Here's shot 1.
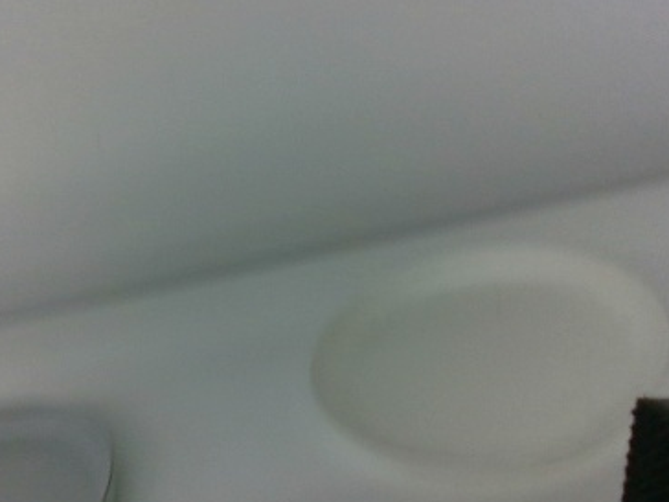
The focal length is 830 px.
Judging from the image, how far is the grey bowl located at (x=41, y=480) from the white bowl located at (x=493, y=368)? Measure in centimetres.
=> I get 25.4 centimeters.
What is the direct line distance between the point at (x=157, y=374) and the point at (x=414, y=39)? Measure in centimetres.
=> Somewhere around 29.6 centimeters.
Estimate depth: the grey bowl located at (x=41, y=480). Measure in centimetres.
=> It's about 43.7 centimeters away.
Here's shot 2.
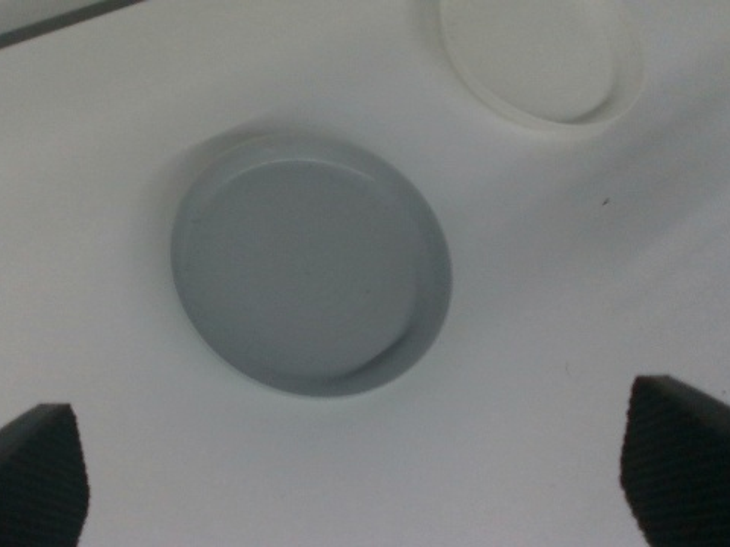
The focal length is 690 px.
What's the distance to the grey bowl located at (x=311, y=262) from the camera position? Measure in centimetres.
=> 45.2 centimeters, roughly.
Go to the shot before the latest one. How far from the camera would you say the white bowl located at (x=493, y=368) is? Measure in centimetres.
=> About 46.4 centimeters from the camera.
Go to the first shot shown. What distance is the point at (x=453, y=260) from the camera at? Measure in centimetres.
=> 55.4 centimeters or so.
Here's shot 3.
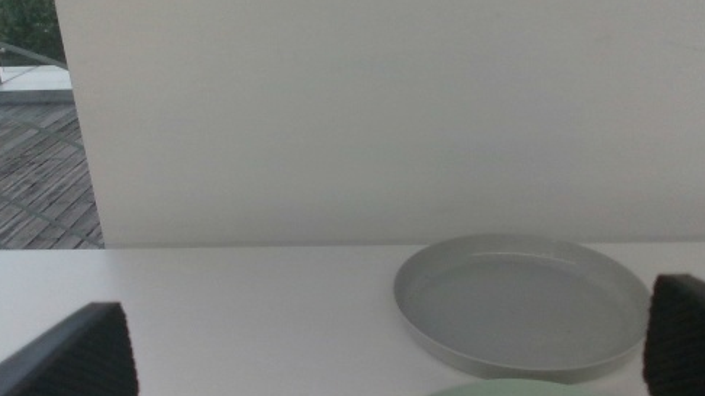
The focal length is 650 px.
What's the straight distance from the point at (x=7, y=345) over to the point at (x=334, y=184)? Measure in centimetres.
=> Approximately 29.8 centimeters.
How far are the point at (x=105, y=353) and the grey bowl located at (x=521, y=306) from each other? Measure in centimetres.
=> The distance is about 43.9 centimeters.
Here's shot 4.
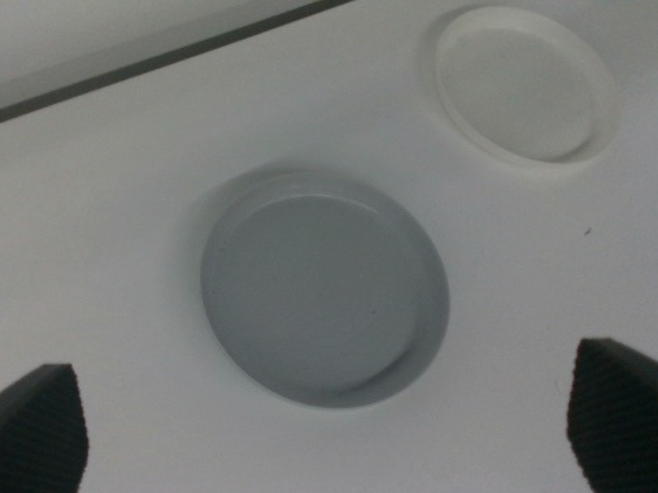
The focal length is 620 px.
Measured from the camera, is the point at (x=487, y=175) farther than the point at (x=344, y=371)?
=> yes
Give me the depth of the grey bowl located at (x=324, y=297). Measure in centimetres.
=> 45.6 centimeters or so.
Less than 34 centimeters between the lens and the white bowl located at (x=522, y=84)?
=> no
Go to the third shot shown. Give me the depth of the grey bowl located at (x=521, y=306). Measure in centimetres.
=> 50.0 centimeters or so.
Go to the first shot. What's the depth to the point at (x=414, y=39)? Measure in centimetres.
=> It's 60.4 centimeters away.
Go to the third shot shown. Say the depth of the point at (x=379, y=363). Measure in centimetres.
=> It's about 44.1 centimeters away.
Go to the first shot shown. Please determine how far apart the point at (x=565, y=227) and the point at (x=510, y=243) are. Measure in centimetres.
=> About 4.7 centimeters apart.
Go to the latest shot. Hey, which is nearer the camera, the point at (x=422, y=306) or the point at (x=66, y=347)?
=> The point at (x=66, y=347) is closest.
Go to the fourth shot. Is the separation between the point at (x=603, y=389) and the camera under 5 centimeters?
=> no
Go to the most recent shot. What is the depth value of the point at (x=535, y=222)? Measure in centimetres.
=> Looks like 54.2 centimeters.
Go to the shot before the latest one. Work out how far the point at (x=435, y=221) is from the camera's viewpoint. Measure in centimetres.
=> About 64.4 centimeters.
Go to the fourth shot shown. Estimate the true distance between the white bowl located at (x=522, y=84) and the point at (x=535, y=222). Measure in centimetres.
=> Around 15.6 centimeters, point to point.
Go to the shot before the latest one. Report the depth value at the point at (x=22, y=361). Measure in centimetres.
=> I'd estimate 8.8 centimeters.
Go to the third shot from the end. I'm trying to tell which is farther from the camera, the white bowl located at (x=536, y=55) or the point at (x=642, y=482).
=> The white bowl located at (x=536, y=55), it's more distant.
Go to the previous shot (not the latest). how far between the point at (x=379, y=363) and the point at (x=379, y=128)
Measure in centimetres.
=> It comes to 23.9 centimeters.
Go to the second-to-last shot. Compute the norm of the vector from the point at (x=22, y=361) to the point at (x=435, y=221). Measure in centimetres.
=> Around 57.0 centimeters.
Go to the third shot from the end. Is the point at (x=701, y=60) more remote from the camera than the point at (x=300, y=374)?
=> yes
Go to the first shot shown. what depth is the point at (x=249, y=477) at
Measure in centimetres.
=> It's 42.6 centimeters away.
